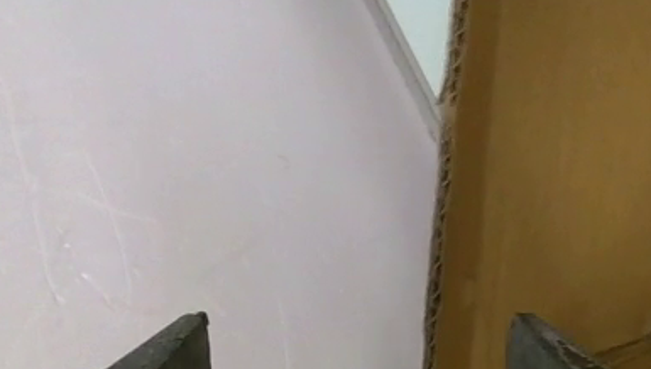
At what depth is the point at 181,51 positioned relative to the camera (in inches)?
19.09

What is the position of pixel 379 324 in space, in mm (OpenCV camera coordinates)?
(33, 83, 427)

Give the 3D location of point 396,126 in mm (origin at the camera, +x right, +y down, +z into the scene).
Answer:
(52, -42, 530)

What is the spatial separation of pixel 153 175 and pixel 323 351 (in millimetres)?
139

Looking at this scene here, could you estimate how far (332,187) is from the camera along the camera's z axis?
472mm

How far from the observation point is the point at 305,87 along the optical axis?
20.21 inches

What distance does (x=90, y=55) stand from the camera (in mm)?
450

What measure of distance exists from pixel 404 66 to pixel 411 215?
0.123 metres

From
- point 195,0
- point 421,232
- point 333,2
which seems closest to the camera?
point 421,232

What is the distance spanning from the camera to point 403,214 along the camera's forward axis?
1.589 ft

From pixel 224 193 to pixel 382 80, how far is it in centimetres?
17.6

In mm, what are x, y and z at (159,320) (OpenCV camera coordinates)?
(-84, 70, 373)

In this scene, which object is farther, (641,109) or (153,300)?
(153,300)

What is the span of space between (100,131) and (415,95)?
231mm

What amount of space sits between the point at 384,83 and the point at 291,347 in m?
0.235

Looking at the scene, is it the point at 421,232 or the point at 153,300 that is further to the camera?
the point at 421,232

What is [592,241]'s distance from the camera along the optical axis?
0.919 ft

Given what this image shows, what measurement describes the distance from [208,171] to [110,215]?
0.068 metres

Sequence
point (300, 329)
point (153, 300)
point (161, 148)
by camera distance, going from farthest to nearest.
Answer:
point (161, 148) > point (300, 329) > point (153, 300)

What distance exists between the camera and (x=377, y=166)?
1.636 ft

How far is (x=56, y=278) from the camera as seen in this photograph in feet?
1.189

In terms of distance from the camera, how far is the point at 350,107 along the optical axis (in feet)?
1.711

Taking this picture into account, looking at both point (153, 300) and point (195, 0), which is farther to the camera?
point (195, 0)
